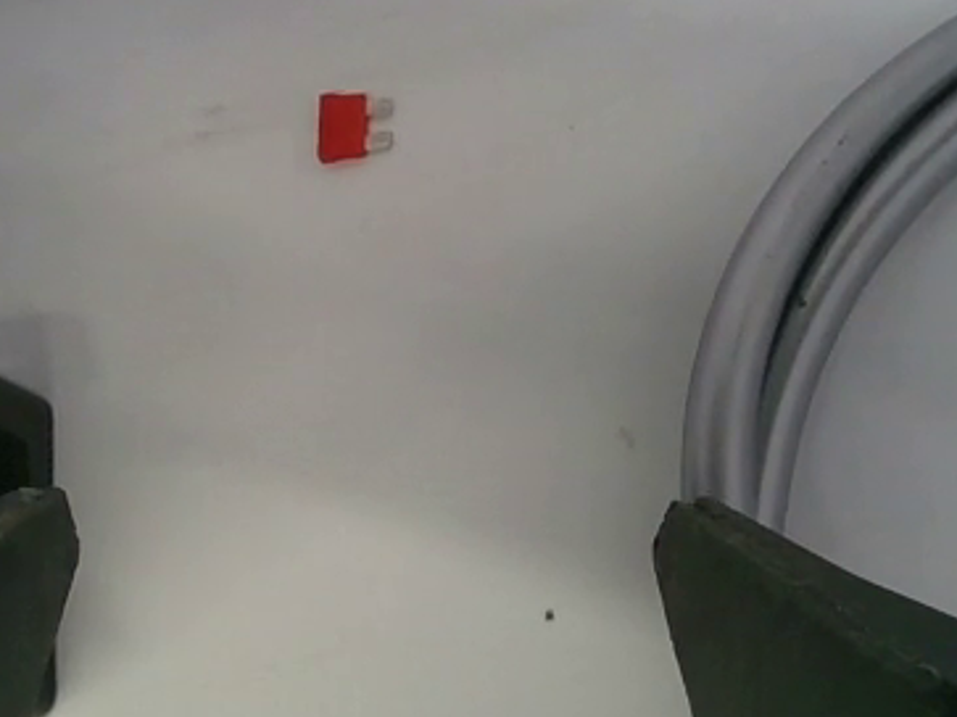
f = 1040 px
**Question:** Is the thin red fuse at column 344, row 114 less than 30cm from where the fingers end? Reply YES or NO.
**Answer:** YES

